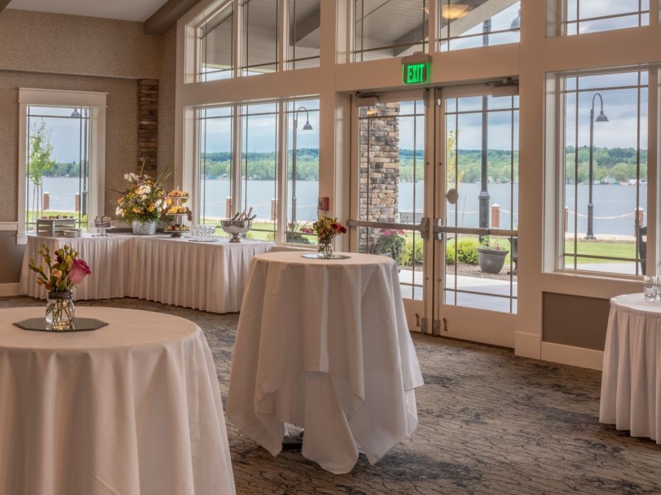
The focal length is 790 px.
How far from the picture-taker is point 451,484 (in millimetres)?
3716

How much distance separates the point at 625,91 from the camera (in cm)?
606

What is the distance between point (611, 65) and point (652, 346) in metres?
2.60

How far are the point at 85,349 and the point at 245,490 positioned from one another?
1.46 m

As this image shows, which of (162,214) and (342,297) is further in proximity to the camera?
(162,214)

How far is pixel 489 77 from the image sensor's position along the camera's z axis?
6.90 m

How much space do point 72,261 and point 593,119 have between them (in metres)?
4.66

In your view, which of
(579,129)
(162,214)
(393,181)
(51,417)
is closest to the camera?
(51,417)

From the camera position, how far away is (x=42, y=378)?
242 cm

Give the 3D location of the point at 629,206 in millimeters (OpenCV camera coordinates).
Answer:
(2309, -319, 6075)

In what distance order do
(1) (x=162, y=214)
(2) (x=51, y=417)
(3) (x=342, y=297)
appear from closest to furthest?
(2) (x=51, y=417), (3) (x=342, y=297), (1) (x=162, y=214)

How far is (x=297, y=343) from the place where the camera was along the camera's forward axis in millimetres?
3996

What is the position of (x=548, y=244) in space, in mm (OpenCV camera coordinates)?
(1800, -27, 6498)

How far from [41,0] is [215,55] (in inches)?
84.9

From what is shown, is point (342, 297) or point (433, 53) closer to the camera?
point (342, 297)

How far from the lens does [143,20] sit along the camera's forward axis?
34.5 feet

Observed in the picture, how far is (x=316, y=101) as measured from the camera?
340 inches

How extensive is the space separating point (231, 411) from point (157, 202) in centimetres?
585

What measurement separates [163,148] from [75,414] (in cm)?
849

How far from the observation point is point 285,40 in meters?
8.99

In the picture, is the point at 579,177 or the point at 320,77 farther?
the point at 320,77

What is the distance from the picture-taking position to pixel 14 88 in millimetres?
9856

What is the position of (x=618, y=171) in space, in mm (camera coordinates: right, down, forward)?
(2246, -589, 6135)
